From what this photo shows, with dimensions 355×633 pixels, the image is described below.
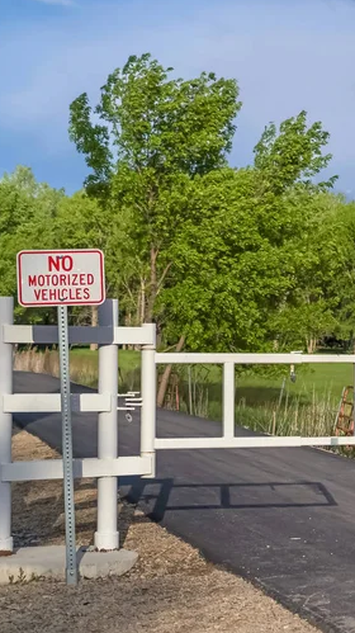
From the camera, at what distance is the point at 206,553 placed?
853cm

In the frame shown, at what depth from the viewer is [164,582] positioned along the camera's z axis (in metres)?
7.49

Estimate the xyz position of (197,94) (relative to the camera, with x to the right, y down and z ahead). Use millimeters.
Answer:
(544, -6147, 30686)

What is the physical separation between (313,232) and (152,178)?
473 centimetres

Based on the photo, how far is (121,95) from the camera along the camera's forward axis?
31.0 meters

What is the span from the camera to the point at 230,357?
26.4 feet

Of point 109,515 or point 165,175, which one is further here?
point 165,175

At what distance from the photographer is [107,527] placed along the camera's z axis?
811 cm

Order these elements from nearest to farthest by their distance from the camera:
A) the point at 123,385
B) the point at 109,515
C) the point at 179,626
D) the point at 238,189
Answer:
the point at 179,626, the point at 109,515, the point at 238,189, the point at 123,385

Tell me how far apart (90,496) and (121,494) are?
17.3 inches

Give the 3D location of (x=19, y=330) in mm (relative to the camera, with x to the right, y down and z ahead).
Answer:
(-1110, 98, 7754)

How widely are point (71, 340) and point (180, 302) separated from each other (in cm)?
1986

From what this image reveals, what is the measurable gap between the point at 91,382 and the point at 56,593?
102 ft

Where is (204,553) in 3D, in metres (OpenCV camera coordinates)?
(0.21, 1.84, 8.54)

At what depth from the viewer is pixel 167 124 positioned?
99.4 ft

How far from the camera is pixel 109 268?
48.4 meters

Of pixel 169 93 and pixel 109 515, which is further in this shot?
pixel 169 93

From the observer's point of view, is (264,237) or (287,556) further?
(264,237)

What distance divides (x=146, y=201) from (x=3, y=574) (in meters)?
24.1

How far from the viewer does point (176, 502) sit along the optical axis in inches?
446

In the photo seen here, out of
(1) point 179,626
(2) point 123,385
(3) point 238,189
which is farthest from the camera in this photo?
(2) point 123,385

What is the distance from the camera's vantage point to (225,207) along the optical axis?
27928mm

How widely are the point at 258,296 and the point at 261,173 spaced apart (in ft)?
12.4
